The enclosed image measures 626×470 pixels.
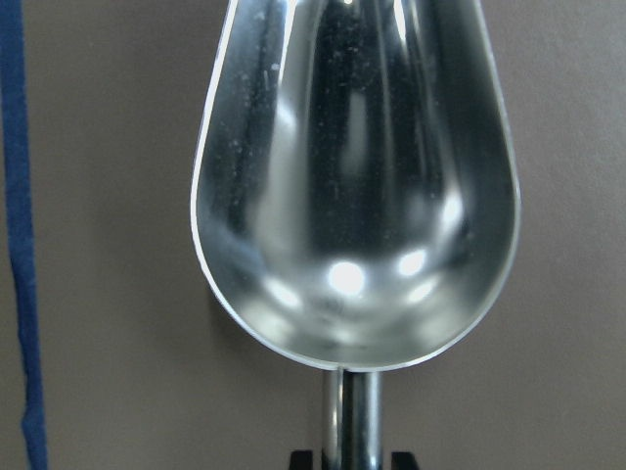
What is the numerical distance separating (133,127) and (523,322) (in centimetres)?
17.1

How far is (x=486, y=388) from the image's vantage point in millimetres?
183

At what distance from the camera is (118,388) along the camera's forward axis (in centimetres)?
17.7

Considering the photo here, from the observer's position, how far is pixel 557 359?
0.18 m

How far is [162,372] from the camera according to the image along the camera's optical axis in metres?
0.18

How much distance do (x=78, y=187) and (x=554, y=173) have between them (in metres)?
0.18

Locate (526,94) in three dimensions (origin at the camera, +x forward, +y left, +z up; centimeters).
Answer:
(17.6, -8.3, 5.4)

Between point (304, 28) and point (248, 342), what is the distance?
0.392ft

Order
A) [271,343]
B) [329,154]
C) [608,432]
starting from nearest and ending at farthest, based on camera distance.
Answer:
1. [271,343]
2. [329,154]
3. [608,432]

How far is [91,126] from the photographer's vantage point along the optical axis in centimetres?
17.1

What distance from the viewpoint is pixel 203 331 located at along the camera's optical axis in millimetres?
177

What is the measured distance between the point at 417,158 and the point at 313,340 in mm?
74

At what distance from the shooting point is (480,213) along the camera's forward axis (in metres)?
0.17

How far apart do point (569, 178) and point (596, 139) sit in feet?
0.06

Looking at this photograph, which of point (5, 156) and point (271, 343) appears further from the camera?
point (5, 156)

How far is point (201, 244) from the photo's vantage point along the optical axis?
153 millimetres

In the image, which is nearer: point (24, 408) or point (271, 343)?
point (271, 343)

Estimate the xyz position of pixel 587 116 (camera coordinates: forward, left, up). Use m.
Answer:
(0.178, -0.108, 0.046)

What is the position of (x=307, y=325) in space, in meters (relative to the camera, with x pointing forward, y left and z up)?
(0.150, 0.002, -0.030)

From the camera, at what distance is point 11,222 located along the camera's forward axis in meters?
0.17

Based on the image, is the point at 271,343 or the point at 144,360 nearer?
the point at 271,343

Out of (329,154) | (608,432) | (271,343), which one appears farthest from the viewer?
(608,432)
